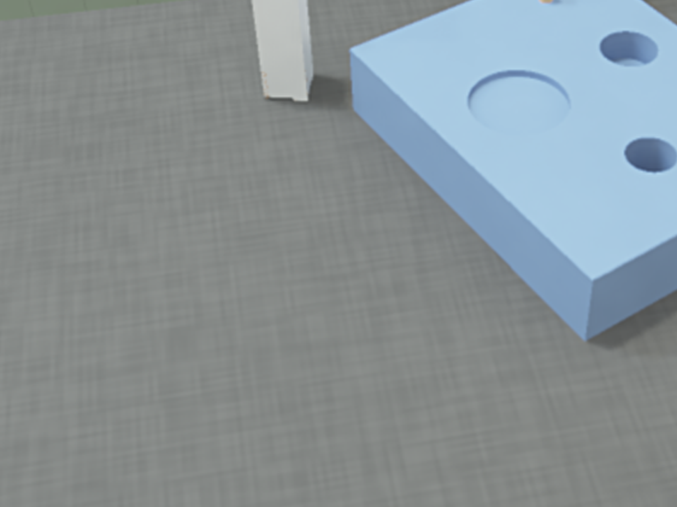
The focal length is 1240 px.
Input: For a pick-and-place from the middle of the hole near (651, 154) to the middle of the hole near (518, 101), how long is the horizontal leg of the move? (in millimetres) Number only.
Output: 67
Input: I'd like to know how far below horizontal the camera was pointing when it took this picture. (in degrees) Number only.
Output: 46
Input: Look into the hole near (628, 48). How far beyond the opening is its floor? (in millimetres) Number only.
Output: 17
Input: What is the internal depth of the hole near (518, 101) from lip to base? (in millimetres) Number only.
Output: 4
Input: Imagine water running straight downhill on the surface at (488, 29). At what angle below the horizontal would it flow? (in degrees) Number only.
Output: 0
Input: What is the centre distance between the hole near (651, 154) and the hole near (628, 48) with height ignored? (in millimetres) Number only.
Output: 76
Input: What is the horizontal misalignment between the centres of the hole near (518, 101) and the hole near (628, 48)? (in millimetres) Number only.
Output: 68
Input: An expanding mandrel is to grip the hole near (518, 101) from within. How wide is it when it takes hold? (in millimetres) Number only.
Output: 47
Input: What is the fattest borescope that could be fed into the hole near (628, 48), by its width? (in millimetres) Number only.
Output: 28
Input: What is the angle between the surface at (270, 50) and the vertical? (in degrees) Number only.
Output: 0
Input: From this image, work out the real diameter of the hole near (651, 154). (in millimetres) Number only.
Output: 24
